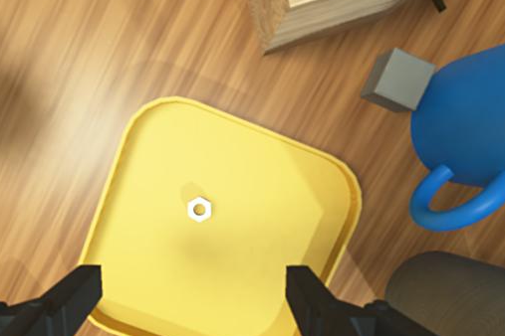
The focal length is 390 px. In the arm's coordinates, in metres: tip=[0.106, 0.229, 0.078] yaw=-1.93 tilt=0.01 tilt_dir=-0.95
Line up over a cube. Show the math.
Cube: pixel (397, 81)
Going straight down, the gripper lands at: (201, 234)
Gap right in the image ≈ 0.106 m
Gap up in the image ≈ 0.089 m
Image right, in the arm's axes = (cos(yaw), sin(yaw)) = (cos(-1.93), sin(-1.93)) = (-0.352, -0.936)
Image up, in the arm's axes = (-sin(yaw), cos(yaw)) = (0.936, -0.352)
Move = gap right × image right + gap up × image up = 0.106 × (-0.352, -0.936) + 0.089 × (0.936, -0.352) = (0.046, -0.131) m
Goal = tip + move = (0.106, 0.229) + (0.046, -0.131) = (0.152, 0.098) m
Length of the move = √(0.046² + (-0.131)²) = 0.139 m
Lined up to begin with (within 0.02 m)? 0.139 ≥ 0.02, so no
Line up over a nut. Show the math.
Nut: pixel (195, 214)
Going straight down, the gripper lands at: (201, 234)
Gap right in the image ≈ -0.004 m
Gap up in the image ≈ 0.013 m
Image right, in the arm's axes = (cos(yaw), sin(yaw)) = (cos(-1.93), sin(-1.93)) = (-0.352, -0.936)
Image up, in the arm's axes = (-sin(yaw), cos(yaw)) = (0.936, -0.352)
Move = gap right × image right + gap up × image up = -0.004 × (-0.352, -0.936) + 0.013 × (0.936, -0.352) = (0.014, -0.001) m
Goal = tip + move = (0.106, 0.229) + (0.014, -0.001) = (0.120, 0.228) m
Length of the move = √(0.014² + (-0.001)²) = 0.014 m
Lined up to begin with (within 0.02 m)? 0.014 < 0.02, so yes
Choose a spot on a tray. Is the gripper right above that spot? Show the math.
Tray: pixel (220, 257)
Going straight down, the gripper lands at: (201, 234)
Gap right in the image ≈ 0.012 m
Gap up in the image ≈ -0.016 m
Image right, in the arm's axes = (cos(yaw), sin(yaw)) = (cos(-1.93), sin(-1.93)) = (-0.352, -0.936)
Image up, in the arm's axes = (-sin(yaw), cos(yaw)) = (0.936, -0.352)
Move = gap right × image right + gap up × image up = 0.012 × (-0.352, -0.936) + (-0.016) × (0.936, -0.352) = (-0.019, -0.006) m
Goal = tip + move = (0.106, 0.229) + (-0.019, -0.006) = (0.087, 0.223) m
Length of the move = √((-0.019)² + (-0.006)²) = 0.01992 m
Lined up (within 0.02 m)? 0.01992 < 0.02, so yes
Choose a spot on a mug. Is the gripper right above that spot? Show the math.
Mug: pixel (477, 133)
Going straight down, the gripper lands at: (201, 234)
Gap right in the image ≈ 0.129 m
Gap up in the image ≈ 0.061 m
Image right, in the arm's axes = (cos(yaw), sin(yaw)) = (cos(-1.93), sin(-1.93)) = (-0.352, -0.936)
Image up, in the arm's axes = (-sin(yaw), cos(yaw)) = (0.936, -0.352)
Move = gap right × image right + gap up × image up = 0.129 × (-0.352, -0.936) + 0.061 × (0.936, -0.352) = (0.012, -0.142) m
Goal = tip + move = (0.106, 0.229) + (0.012, -0.142) = (0.118, 0.087) m
Length of the move = √(0.012² + (-0.142)²) = 0.143 m
Lined up (within 0.02 m)? 0.143 ≥ 0.02, so no
